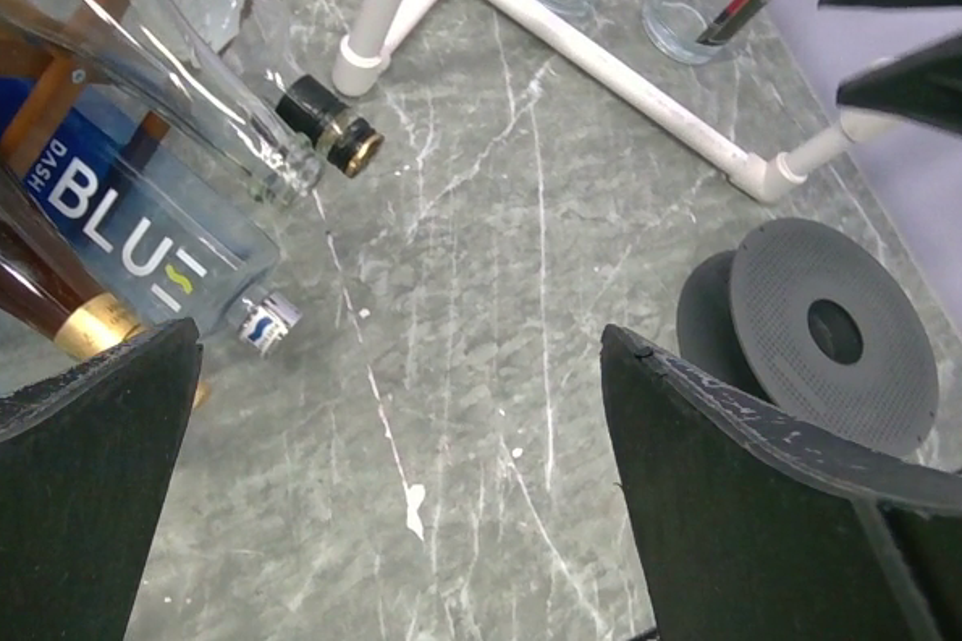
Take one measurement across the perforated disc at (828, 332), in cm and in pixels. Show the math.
Real span: about 19.7 cm
Edges: (755, 230), (913, 451)
Span in the image = sqrt((913 - 755)^2 + (451 - 230)^2) = 272 px
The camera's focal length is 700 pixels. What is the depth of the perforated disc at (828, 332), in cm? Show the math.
Distance = focal length * real span / span in the image = 700 * 19.7 / 272 = 50.7 cm
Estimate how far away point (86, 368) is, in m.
0.112
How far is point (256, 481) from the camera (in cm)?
41.8
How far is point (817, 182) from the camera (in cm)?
71.8
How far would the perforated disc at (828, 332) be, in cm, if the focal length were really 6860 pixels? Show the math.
Distance = focal length * real span / span in the image = 6860 * 19.7 / 272 = 496.8 cm
